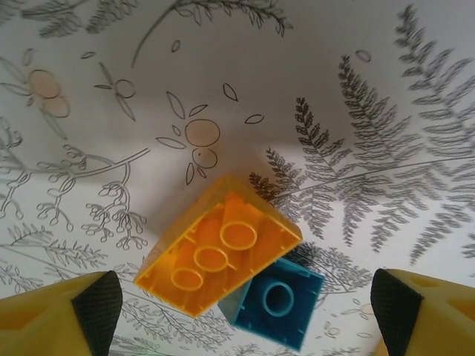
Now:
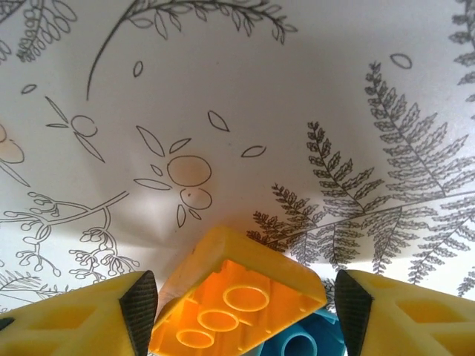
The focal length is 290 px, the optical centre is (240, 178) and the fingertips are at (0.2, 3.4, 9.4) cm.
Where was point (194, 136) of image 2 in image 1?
[210, 103]
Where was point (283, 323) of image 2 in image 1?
[265, 261]
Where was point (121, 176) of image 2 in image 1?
[146, 134]
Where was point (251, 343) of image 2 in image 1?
[235, 283]
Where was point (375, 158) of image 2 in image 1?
[345, 130]
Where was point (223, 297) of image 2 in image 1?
[220, 232]
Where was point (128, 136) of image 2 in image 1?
[158, 99]
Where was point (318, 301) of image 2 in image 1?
[296, 238]
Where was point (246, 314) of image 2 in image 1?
[235, 253]
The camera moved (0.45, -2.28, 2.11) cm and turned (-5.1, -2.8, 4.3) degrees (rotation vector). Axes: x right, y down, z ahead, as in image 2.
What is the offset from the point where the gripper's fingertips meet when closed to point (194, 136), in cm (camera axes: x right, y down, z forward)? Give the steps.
Match in image 1: (210, 103)
Lens distortion: small
Without the rotation = (210, 103) rotated by (5.1, 2.8, -4.3) degrees = (217, 77)
Parallax in y = 77 − 136 = -59 px
Pixels from centre = 77 − 178 = -101 px
Depth = (focal length × move down − pixels from centre × move ahead) ÷ parallax = (290 × (-2.28) − (-101) × 2.11) ÷ (-59) = (-661.2 − (-213.11)) ÷ (-59) = -448.09 ÷ (-59) = 7.6 cm
Right of the camera = (x − centre x) × depth ÷ focal length = (194 − 240) × 7.6 ÷ 290 = -1.2 cm
Down from the camera = (y − centre y) × depth ÷ focal length = (136 − 178) × 7.6 ÷ 290 = -1.1 cm
Offset = (right, down, depth) − fingertips = (-1.2, -1.1, 7.6) − (0.2, 3.4, 9.4) = (-1.4, -4.5, -1.8) cm
Between the fingers? no
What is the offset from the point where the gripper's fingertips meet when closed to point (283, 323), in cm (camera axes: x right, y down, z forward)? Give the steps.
Match in image 1: (265, 261)
Lens distortion: small
Without the rotation = (265, 261) rotated by (5.1, 2.8, -4.3) degrees = (284, 232)
Parallax in y = 232 − 323 = -91 px
Pixels from centre = 232 − 178 = 54 px
Depth = (focal length × move down − pixels from centre × move ahead) ÷ parallax = (290 × (-2.28) − 54 × 2.11) ÷ (-91) = (-661.2 − 113.94) ÷ (-91) = -775.14 ÷ (-91) = 8.5 cm
Right of the camera = (x − centre x) × depth ÷ focal length = (283 − 240) × 8.5 ÷ 290 = 1.3 cm
Down from the camera = (y − centre y) × depth ÷ focal length = (323 − 178) × 8.5 ÷ 290 = 4.2 cm
Offset = (right, down, depth) − fingertips = (1.3, 4.2, 8.5) − (0.2, 3.4, 9.4) = (1.1, 0.8, -0.9) cm
Between the fingers? yes
